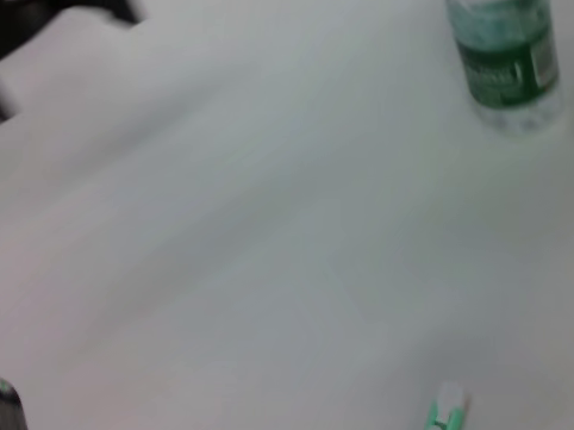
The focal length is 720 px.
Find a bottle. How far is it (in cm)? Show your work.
Location: (500, 25)
Endpoints: (447, 13), (549, 0)
Span in the image = sqrt((549 - 447)**2 + (13 - 0)**2) = 103 px
True span ~ 5.7 cm
Distance from the camera = focal length * true span / span in the image = 720 * 5.7 / 103 = 39.8 cm
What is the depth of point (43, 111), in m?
0.635
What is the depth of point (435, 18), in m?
0.559
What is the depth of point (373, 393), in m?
0.390
